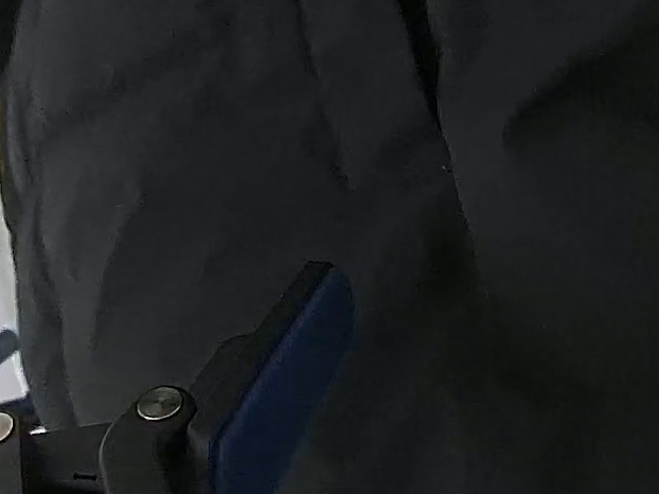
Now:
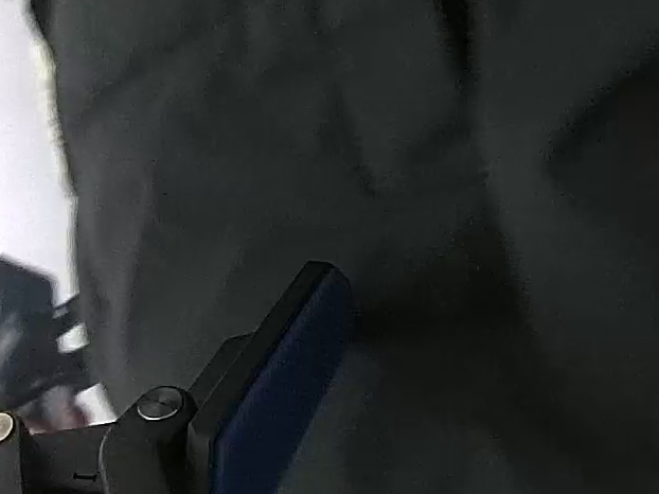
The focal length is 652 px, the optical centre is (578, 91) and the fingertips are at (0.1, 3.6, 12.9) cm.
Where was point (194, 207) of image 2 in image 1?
[176, 210]
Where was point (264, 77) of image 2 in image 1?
[252, 97]
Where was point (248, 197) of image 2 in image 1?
[234, 204]
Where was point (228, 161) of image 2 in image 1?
[214, 172]
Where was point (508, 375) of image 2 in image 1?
[476, 354]
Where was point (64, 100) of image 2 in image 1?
[22, 122]
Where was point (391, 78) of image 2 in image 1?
[376, 103]
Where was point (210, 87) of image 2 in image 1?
[198, 104]
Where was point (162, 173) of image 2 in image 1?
[148, 176]
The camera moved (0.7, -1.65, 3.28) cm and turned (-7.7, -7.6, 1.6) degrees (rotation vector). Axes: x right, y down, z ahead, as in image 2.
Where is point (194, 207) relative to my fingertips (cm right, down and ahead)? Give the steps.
In image 1: (176, 210)
Lens distortion: too large to triangulate
Depth by eye ~ 15.2 cm
Right of the camera ~ -10.4 cm
Down from the camera ~ 3.1 cm
Offset = (right, down, depth) - fingertips = (-10.4, 3.1, 15.2) - (0.1, 3.6, 12.9) = (-10.5, -0.5, 2.3) cm
Between the fingers? no
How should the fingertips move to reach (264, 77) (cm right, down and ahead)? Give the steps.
In image 1: (252, 97)
Lens distortion: large, but it mostly cancels out here
With the camera's turn undone = (252, 97) rotated by (7.7, 7.6, -1.6) degrees = (351, 18)
Shift in x = 351 - 264 = 87 px
Pixels from centre = 351 - 578 = -227 px
Depth = (focal length * move right - pixels from centre * move ahead) / shift = (652 * 0.7 - (-227) * 3.28) / 87 = (456.4 - (-744.56)) / 87 = 1200.96 / 87 = 13.8 cm
Right of the camera ~ -7.2 cm
Down from the camera ~ -0.3 cm
Offset = (right, down, depth) - fingertips = (-7.2, -0.3, 13.8) - (0.1, 3.6, 12.9) = (-7.3, -3.9, 0.9) cm
Between the fingers? no
